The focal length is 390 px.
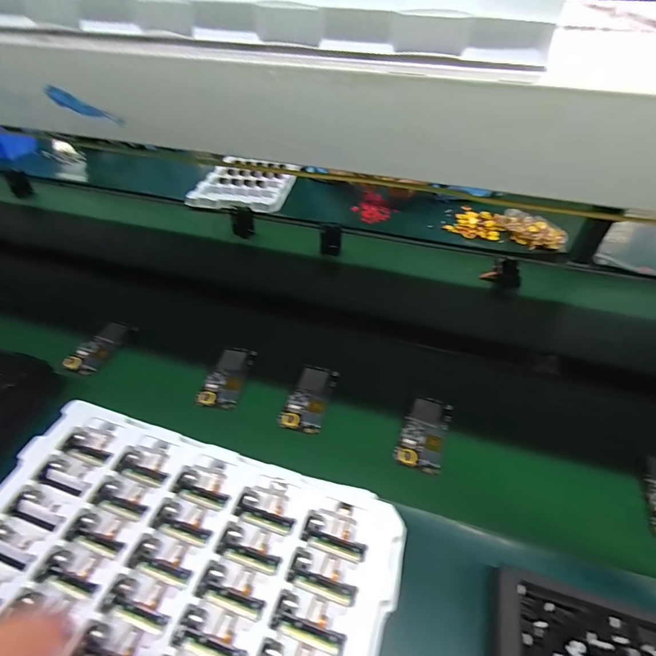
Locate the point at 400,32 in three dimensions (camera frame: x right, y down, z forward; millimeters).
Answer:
(39, -158, 208)

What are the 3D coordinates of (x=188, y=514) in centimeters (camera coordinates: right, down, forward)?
(-15.1, 20.2, 42.2)

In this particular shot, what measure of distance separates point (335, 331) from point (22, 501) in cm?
72.6

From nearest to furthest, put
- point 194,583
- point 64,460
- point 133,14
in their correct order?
point 133,14 → point 194,583 → point 64,460

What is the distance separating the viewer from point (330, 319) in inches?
40.04

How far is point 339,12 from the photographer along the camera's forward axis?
0.681 ft

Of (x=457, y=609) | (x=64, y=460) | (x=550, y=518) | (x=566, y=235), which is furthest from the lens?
(x=566, y=235)

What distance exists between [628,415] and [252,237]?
32.73 inches

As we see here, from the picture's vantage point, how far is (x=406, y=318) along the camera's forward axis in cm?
101.6

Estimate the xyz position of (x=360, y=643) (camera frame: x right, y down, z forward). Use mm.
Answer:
(28, 274, 337)

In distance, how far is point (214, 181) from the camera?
3.736 feet

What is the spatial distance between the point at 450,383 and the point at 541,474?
7.44 inches

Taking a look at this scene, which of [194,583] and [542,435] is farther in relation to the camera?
[542,435]

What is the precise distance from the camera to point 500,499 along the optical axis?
0.608 metres

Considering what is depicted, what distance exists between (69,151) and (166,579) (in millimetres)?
1429

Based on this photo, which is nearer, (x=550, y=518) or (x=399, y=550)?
(x=399, y=550)

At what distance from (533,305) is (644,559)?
0.546 meters

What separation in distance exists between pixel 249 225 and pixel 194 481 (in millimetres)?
682

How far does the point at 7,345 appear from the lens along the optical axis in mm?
871

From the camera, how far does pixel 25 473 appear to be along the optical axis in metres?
0.439

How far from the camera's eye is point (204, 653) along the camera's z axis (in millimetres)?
346

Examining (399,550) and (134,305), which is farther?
(134,305)

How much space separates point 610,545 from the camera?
514 millimetres
